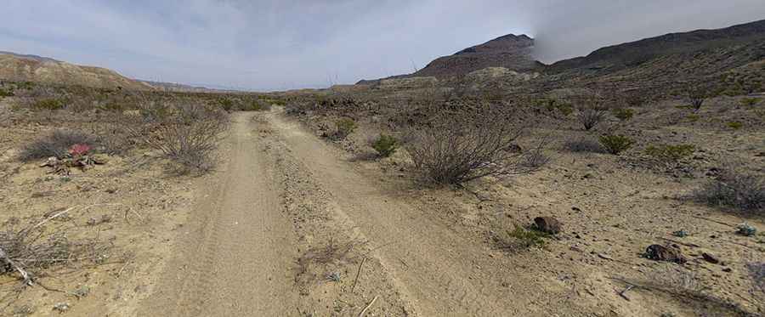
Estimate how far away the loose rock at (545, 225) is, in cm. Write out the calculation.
Opposite edges: (533, 222), (561, 227)
Physical span: about 36.3 cm
Span in the image = sqrt((561 - 533)^2 + (227 - 222)^2) = 28 px
Focal length: about 280 px
Distance = focal length * physical span / span in the image = 280 * 36.3 / 28 = 363.0 cm
